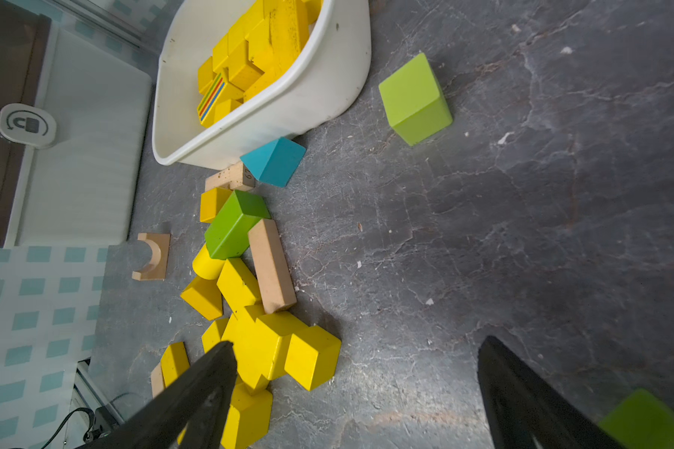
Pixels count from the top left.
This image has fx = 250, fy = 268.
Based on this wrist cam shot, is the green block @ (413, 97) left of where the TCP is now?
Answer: no
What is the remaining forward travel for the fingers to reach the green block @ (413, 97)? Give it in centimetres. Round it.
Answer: 9 centimetres
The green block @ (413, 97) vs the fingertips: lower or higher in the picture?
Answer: higher
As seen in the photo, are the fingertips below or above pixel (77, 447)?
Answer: above
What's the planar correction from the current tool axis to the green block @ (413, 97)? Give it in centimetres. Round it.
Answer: right by 3 centimetres, up by 8 centimetres
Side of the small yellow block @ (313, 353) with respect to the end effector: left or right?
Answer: left
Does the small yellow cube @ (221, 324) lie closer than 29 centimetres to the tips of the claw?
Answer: yes
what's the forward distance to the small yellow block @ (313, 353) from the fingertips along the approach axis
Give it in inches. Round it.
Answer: 2 inches
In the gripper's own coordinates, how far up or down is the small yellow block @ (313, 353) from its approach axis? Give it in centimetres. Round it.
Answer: down by 6 centimetres
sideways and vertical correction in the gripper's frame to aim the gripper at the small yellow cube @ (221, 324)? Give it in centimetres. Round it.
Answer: left by 13 centimetres, down by 11 centimetres
